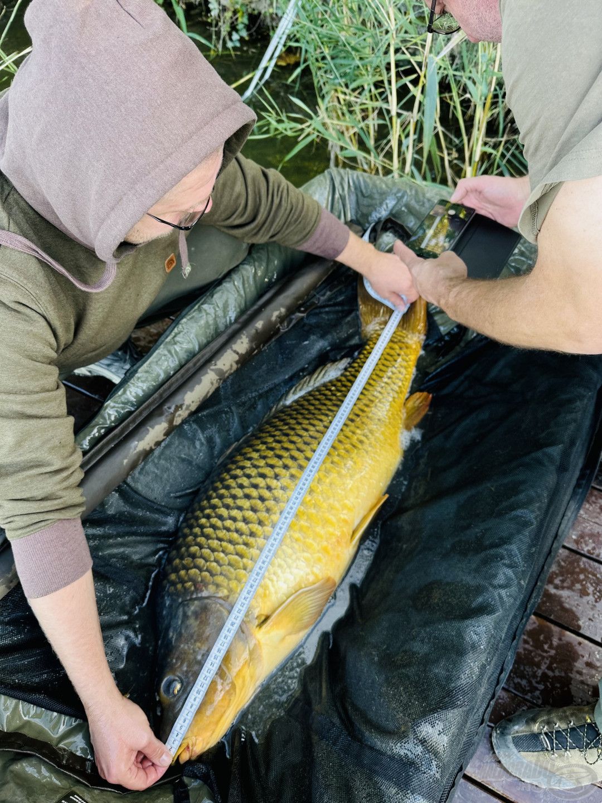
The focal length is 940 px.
- What's the sleeve cuff at 51,557's width? Give it in m.
- about 0.09 m
- How broad is the black phone case? Give it in m.
- about 0.09 m
- Which one's nearer, the sleeve cuff at 51,557 or the smartphone?
- the sleeve cuff
